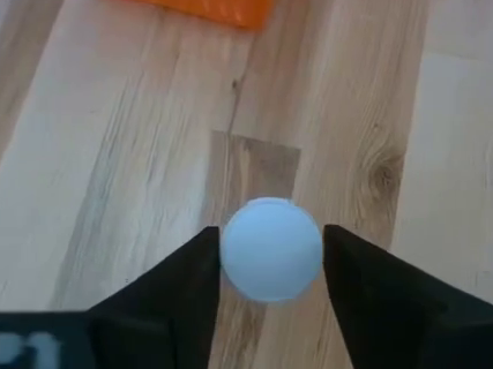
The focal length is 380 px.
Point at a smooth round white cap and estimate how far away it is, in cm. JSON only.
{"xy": [271, 249], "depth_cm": 9.5}
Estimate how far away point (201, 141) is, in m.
0.166
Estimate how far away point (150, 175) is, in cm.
16.4
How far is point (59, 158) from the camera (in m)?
0.168
